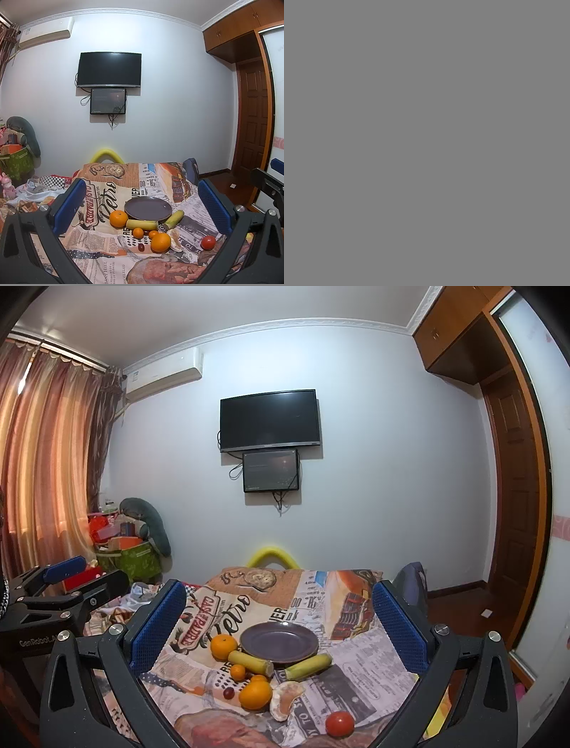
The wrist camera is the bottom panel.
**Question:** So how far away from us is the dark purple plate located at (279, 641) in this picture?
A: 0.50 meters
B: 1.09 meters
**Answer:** A

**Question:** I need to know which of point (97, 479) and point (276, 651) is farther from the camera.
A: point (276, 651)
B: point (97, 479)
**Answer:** B

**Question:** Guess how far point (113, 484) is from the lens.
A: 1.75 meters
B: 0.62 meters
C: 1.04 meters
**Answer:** A

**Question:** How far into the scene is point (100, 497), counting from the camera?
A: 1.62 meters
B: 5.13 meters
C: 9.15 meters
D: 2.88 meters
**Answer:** A

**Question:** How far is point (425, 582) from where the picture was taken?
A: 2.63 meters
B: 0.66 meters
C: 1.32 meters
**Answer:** C

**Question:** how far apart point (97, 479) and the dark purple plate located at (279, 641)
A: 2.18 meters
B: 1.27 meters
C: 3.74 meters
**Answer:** A

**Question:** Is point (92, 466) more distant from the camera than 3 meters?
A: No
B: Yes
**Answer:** A

